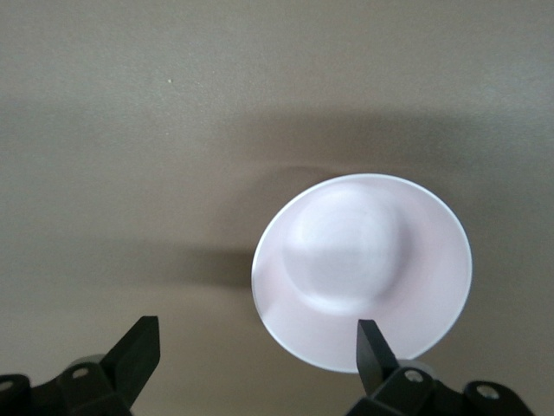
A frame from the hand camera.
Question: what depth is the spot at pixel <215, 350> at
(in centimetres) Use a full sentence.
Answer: From where the picture was taken, the spot at pixel <215, 350> is about 25 cm away.

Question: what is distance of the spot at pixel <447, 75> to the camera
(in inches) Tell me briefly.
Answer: The spot at pixel <447, 75> sits 8 in from the camera.

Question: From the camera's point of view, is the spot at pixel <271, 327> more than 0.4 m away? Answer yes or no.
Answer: No.

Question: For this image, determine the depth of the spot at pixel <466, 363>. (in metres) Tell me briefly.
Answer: The spot at pixel <466, 363> sits 0.25 m from the camera.

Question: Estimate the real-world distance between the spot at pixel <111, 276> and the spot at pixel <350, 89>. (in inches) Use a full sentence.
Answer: Measured in 3D, the distance from the spot at pixel <111, 276> to the spot at pixel <350, 89> is 8 in.

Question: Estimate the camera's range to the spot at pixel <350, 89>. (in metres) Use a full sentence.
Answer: The spot at pixel <350, 89> has a depth from the camera of 0.20 m.

